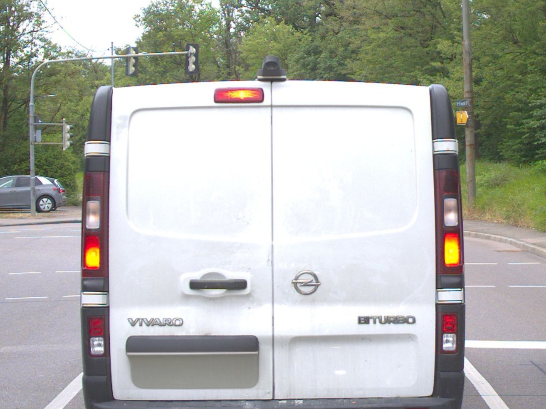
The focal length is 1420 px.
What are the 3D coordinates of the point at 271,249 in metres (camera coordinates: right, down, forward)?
(-0.01, 0.21, 6.57)

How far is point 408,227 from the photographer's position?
6585 millimetres

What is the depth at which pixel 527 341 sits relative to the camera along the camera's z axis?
1267 cm

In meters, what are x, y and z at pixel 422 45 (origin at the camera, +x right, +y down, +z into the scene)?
(7.25, -7.70, 68.78)

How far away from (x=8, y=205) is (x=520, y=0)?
62.8 feet

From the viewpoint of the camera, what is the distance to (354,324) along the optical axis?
6552mm

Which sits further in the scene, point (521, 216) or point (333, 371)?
point (521, 216)

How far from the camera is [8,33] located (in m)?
67.7

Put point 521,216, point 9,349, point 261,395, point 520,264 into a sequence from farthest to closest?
point 521,216, point 520,264, point 9,349, point 261,395

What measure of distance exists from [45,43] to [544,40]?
106 feet

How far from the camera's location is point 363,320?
6590mm

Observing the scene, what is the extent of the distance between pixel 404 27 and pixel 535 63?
26.3 m

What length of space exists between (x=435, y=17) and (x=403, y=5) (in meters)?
2.26

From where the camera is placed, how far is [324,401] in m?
6.55

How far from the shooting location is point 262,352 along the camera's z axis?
6526 millimetres

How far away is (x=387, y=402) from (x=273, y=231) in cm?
94

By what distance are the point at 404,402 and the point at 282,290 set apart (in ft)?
2.52

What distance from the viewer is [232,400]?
658 centimetres

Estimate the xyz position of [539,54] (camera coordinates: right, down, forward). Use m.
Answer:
(8.24, -4.63, 43.83)

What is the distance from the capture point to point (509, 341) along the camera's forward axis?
12726mm

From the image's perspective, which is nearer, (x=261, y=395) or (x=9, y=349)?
(x=261, y=395)

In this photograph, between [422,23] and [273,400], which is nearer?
[273,400]

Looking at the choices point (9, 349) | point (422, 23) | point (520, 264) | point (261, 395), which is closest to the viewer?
point (261, 395)
